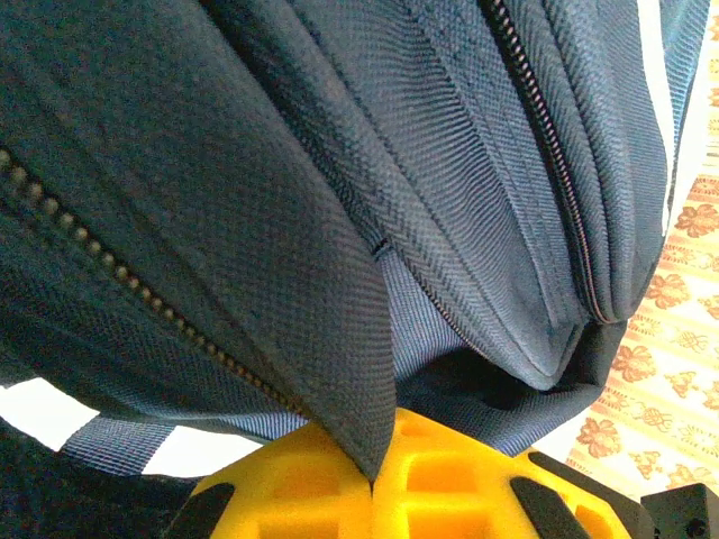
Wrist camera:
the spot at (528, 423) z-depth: 12.2 cm
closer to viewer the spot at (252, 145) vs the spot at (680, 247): the spot at (252, 145)
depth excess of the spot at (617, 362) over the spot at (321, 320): 70.0 cm
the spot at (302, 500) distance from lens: 6.1 cm
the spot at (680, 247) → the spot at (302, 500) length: 91.7 cm
